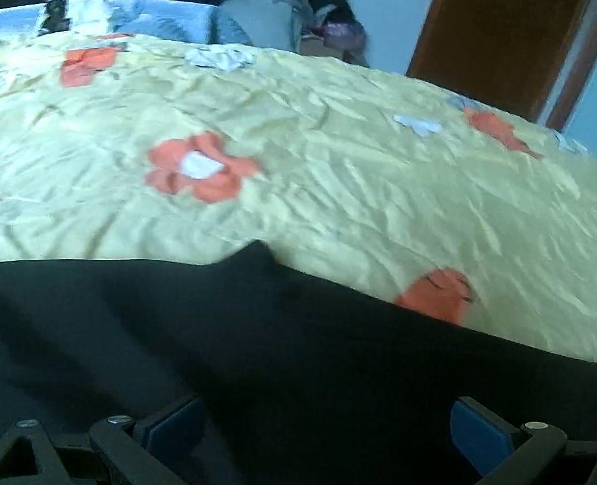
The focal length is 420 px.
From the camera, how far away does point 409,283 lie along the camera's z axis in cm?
27.6

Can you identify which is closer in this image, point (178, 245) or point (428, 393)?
point (428, 393)

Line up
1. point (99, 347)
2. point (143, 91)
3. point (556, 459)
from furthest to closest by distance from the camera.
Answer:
1. point (143, 91)
2. point (99, 347)
3. point (556, 459)

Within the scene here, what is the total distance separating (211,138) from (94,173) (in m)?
0.112

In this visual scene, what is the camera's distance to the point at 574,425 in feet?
0.633

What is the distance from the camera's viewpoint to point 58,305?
0.185 meters

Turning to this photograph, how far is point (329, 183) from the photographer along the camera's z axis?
35.1cm

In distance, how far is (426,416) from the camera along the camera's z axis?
18.9 cm

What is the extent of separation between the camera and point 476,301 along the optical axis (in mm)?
272

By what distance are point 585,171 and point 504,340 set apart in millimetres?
453

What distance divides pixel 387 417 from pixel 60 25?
945mm

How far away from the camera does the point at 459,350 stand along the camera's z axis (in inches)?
8.85

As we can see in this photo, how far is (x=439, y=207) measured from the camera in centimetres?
35.4

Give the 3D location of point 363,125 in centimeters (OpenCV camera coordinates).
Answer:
(7.0, -13.2, 45.7)

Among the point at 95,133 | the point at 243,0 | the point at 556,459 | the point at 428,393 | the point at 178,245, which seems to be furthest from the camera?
the point at 243,0

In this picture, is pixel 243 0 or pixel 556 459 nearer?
pixel 556 459

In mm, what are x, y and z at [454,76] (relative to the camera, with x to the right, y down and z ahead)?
(892, -1011, 2263)

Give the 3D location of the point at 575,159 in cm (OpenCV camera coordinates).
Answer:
(42.9, -14.7, 55.8)

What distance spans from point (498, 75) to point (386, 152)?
2.311 m

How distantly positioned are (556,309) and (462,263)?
8.4 centimetres

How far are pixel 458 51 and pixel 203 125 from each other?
2.271m

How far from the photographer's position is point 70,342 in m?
0.170

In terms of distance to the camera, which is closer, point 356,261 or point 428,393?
point 428,393
